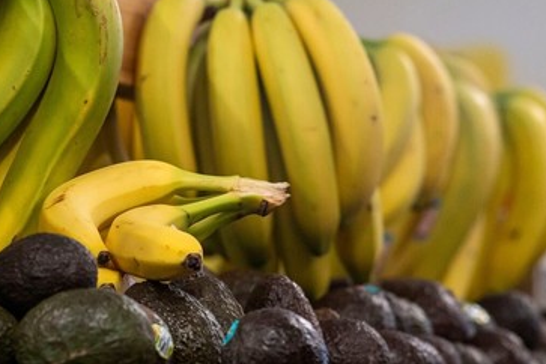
The estimated depth of the banana bunch at x=268, y=122 from the camera is 1.87m.
The distance from the camera to the banana at x=66, y=80 is 1.63m.
The camera depth at the avocado at x=94, y=337 is 1.39m.
Relative to the camera, the surface at x=474, y=146 sits at a depth of 2.20m.
